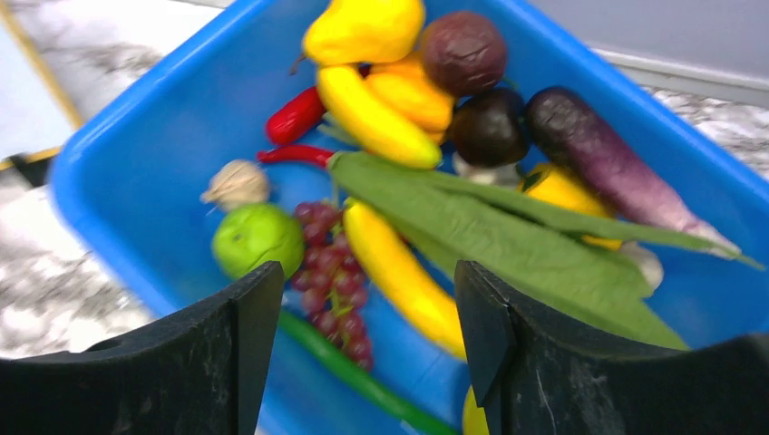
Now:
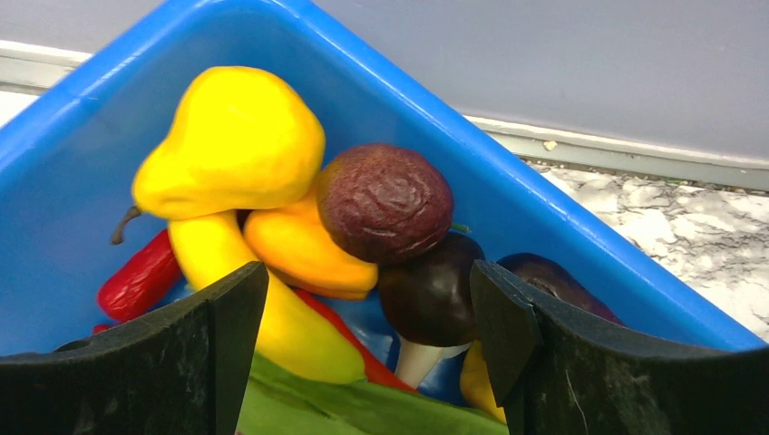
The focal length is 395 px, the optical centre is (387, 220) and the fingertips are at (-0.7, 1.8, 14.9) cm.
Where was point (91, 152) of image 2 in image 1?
[277, 17]
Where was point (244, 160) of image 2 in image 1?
[378, 16]
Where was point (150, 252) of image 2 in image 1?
[300, 99]
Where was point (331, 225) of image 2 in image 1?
[428, 59]
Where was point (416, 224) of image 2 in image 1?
[481, 58]
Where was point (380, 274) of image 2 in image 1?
[453, 115]
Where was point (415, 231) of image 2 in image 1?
[480, 63]
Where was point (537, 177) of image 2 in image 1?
[575, 43]
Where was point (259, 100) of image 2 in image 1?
out of view
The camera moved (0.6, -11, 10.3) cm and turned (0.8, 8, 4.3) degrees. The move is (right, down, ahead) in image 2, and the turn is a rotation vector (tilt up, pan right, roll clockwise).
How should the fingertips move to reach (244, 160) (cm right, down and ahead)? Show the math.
Match in image 1: (378, 16)
Lens distortion: small
Corrected for the turn = (378, 16) rotated by (-0.8, -8, -4.3) degrees = (307, 23)
Parallax in y = 23 - 160 = -137 px
Pixels from centre = 23 - 220 = -197 px
Depth = (focal length · move down - pixels from centre · move ahead) / parallax = (395 · (-11) - (-197) · 10.3) / (-137) = (-4345 - (-2029.1)) / (-137) = -2315.9 / (-137) = 16.9 cm
Right of the camera = (x - centre x) · depth / focal length = (244 - 387) · 16.9 / 395 = -6.1 cm
Down from the camera = (y - centre y) · depth / focal length = (160 - 220) · 16.9 / 395 = -2.6 cm
From the fingertips = (right, down, depth) - fingertips = (-6.1, -2.6, 16.9) - (-0.7, 1.8, 14.9) = (-5.4, -4.4, 2.0) cm
Is that point where the fingertips would close? no
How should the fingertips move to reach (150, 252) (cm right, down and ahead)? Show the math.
Match in image 1: (300, 99)
Lens distortion: small
Corrected for the turn = (300, 99) rotated by (-0.8, -8, -4.3) degrees = (231, 109)
Parallax in y = 109 - 252 = -143 px
Pixels from centre = 109 - 220 = -111 px
Depth = (focal length · move down - pixels from centre · move ahead) / parallax = (395 · (-11) - (-111) · 10.3) / (-143) = (-4345 - (-1143.3)) / (-143) = -3201.7 / (-143) = 22.4 cm
Right of the camera ≈ -13.6 cm
Down from the camera ≈ 1.8 cm
From the fingertips = (right, down, depth) - fingertips = (-13.6, 1.8, 22.4) - (-0.7, 1.8, 14.9) = (-12.9, 0.0, 7.5) cm
Is that point where the fingertips would close? no
